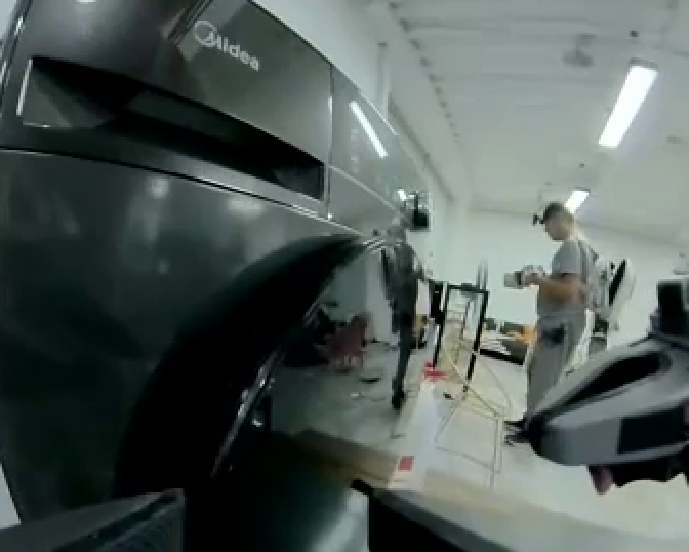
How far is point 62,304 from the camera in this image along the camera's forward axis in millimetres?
93

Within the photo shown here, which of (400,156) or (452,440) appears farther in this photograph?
(452,440)

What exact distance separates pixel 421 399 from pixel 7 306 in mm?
1031

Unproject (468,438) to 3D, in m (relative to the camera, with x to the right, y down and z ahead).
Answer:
(0.952, 1.138, 2.045)

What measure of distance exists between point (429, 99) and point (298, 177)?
3.499 m

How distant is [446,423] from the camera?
7.375ft

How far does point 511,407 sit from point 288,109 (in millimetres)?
3458

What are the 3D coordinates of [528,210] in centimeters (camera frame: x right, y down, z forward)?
(327.7, -124.4, 541.0)

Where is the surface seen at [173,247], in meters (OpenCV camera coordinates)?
(-0.082, -0.017, 0.137)

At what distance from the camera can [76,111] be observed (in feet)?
0.312

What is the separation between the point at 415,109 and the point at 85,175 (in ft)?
11.624

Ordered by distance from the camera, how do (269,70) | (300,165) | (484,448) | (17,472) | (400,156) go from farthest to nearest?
(484,448) → (400,156) → (300,165) → (269,70) → (17,472)

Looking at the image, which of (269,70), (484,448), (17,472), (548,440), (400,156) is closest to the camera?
(17,472)

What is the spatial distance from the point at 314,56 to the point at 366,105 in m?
0.082

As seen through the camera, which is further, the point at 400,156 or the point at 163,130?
the point at 400,156

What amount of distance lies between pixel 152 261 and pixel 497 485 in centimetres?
196.0

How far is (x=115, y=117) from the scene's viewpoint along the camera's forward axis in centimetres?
11.5

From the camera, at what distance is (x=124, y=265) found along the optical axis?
11.6 centimetres

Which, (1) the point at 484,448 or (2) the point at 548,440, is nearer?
(2) the point at 548,440

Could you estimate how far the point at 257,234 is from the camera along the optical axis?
0.605 feet

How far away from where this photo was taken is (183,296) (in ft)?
0.471

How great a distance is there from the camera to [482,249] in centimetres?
552.1

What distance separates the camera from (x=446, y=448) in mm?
1811
